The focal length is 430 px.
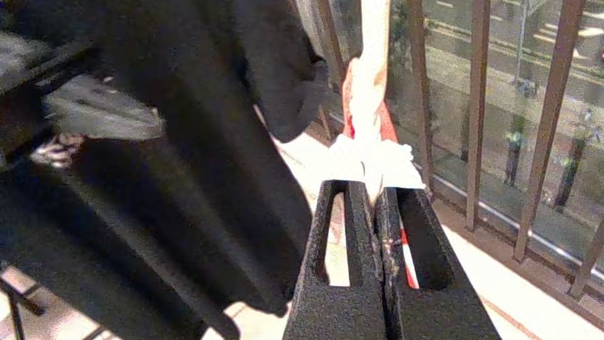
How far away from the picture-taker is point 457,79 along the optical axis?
784 millimetres

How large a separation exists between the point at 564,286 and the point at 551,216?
0.148 m

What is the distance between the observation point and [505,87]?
70.0 cm

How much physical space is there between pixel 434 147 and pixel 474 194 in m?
0.141

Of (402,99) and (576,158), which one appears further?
(402,99)

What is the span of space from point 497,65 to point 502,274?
48.0 cm

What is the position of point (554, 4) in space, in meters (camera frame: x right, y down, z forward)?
(0.331, -0.218, 0.546)

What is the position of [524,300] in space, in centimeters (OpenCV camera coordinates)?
(46.4, 27.4, 87.1)

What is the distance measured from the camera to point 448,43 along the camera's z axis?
0.750 metres

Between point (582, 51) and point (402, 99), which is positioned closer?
point (582, 51)

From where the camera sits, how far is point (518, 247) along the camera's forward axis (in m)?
0.875

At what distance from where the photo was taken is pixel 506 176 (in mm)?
833

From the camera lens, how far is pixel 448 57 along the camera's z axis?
77.0 cm

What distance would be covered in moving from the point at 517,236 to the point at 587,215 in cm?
16.0

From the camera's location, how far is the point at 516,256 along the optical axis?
0.888m

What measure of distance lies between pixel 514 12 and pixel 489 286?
58.7cm

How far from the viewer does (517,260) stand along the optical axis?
89.3cm

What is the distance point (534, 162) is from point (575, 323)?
1.158 ft

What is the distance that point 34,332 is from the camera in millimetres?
1586

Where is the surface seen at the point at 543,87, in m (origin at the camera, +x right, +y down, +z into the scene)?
(0.368, -0.125, 0.637)
